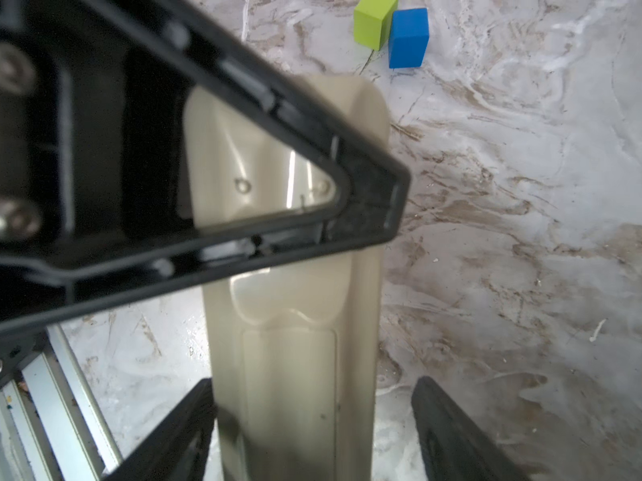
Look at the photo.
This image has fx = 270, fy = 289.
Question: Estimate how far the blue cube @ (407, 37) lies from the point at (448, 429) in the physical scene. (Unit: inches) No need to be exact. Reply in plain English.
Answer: That's roughly 10 inches.

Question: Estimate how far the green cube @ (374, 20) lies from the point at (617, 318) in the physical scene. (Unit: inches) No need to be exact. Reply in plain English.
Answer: That's roughly 11 inches.

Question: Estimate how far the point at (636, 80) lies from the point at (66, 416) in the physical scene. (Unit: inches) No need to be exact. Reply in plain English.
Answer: That's roughly 21 inches.

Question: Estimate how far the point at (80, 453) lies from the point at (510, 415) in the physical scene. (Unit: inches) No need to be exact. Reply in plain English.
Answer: That's roughly 12 inches.

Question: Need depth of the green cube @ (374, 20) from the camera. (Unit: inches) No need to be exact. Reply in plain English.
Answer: That's 10 inches.

